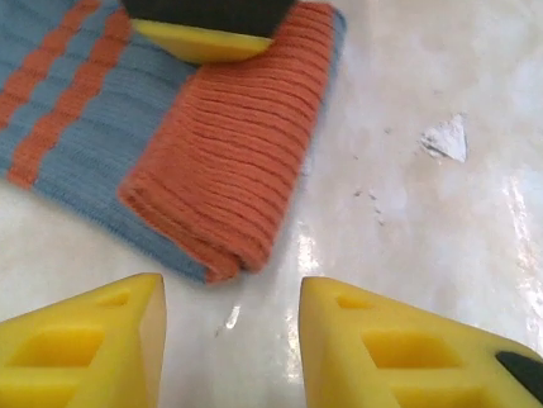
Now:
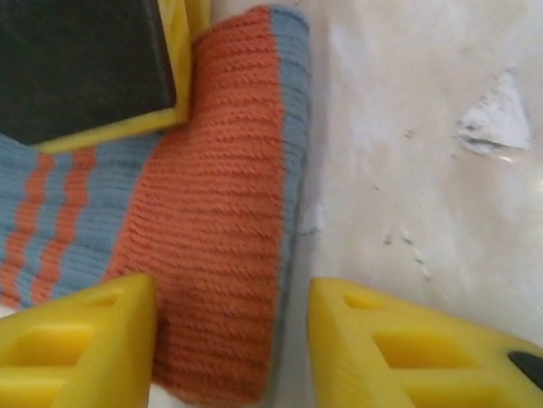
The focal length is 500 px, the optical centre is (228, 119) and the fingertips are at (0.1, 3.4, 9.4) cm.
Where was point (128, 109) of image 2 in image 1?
[240, 25]
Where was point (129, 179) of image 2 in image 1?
[153, 88]
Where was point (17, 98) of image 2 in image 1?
out of view
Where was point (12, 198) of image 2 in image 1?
[3, 65]
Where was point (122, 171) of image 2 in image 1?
[146, 80]
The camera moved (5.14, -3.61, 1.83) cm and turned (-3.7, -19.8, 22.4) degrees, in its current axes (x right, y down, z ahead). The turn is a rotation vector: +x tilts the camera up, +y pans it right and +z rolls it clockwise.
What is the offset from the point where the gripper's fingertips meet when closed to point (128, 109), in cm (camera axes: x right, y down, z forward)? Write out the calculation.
Match in image 1: (240, 25)
Lens distortion: small
Without the rotation = (240, 25) rotated by (3.7, 19.8, -22.4) degrees = (371, -47)
Parallax in x = 371 - 128 = 243 px
Pixels from centre = 371 - 228 = 143 px
Depth = (focal length * move right - pixels from centre * move ahead) / parallax = (500 * 5.14 - 143 * 1.83) / 243 = (2570 - 261.69) / 243 = 2308.31 / 243 = 9.5 cm
Right of the camera = (x - centre x) * depth / focal length = (128 - 228) * 9.5 / 500 = -1.9 cm
Down from the camera = (y - centre y) * depth / focal length = (109 - 119) * 9.5 / 500 = -0.2 cm
Offset = (right, down, depth) - fingertips = (-1.9, -0.2, 9.5) - (0.1, 3.4, 9.4) = (-2.0, -3.6, 0.1) cm
If I closed now, would that point be between the fingertips? no
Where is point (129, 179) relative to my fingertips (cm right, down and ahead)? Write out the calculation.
Match in image 1: (153, 88)
Lens distortion: small
Without the rotation = (153, 88) rotated by (3.7, 19.8, -22.4) degrees = (311, 53)
Parallax in x = 311 - 129 = 182 px
Pixels from centre = 311 - 228 = 83 px
Depth = (focal length * move right - pixels from centre * move ahead) / parallax = (500 * 5.14 - 83 * 1.83) / 182 = (2570 - 151.89) / 182 = 2418.11 / 182 = 13.3 cm
Right of the camera = (x - centre x) * depth / focal length = (129 - 228) * 13.3 / 500 = -2.6 cm
Down from the camera = (y - centre y) * depth / focal length = (179 - 119) * 13.3 / 500 = 1.6 cm
Offset = (right, down, depth) - fingertips = (-2.6, 1.6, 13.3) - (0.1, 3.4, 9.4) = (-2.7, -1.8, 3.9) cm
If I closed now, would that point be between the fingertips? no
